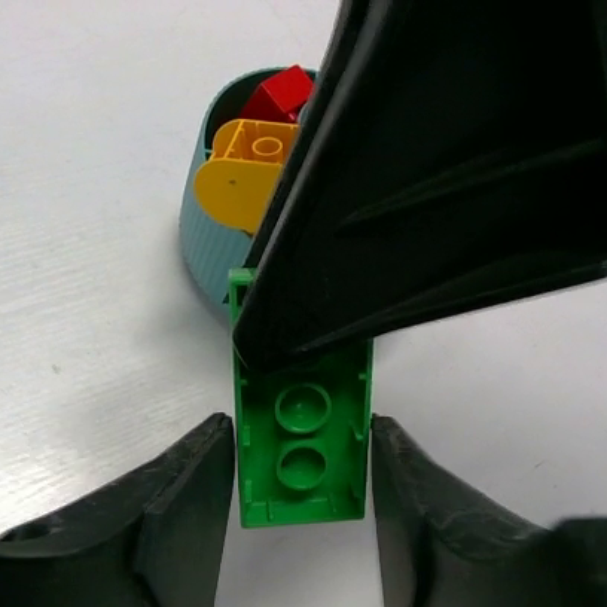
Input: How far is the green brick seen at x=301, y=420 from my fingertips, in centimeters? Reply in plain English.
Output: The green brick seen at x=301, y=420 sits 1.1 cm from the gripper's fingertips.
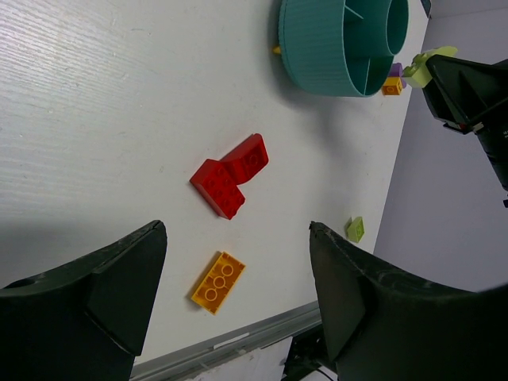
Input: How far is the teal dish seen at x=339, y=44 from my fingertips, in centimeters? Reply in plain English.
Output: The teal dish seen at x=339, y=44 sits 23.8 cm from the gripper's fingertips.
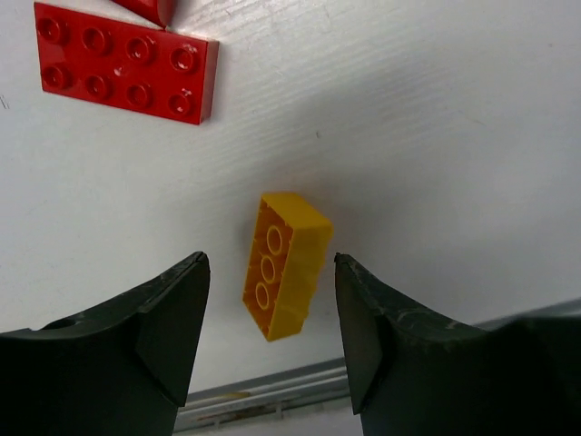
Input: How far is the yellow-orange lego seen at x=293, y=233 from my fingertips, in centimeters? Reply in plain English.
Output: The yellow-orange lego seen at x=293, y=233 sits 1.6 cm from the gripper's fingertips.
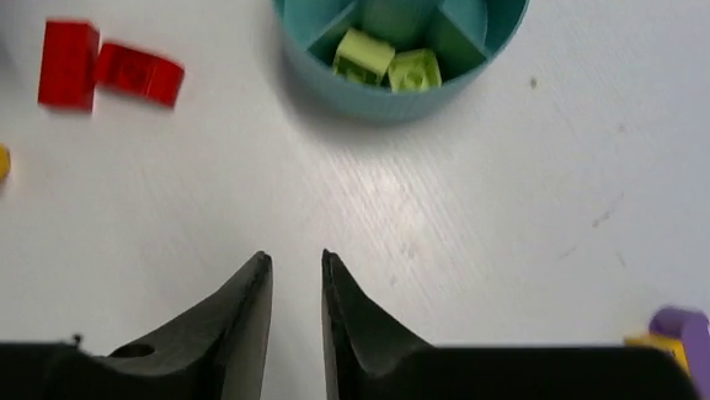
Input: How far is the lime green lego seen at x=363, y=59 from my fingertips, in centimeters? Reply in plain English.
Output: The lime green lego seen at x=363, y=59 sits 17.3 cm from the gripper's fingertips.
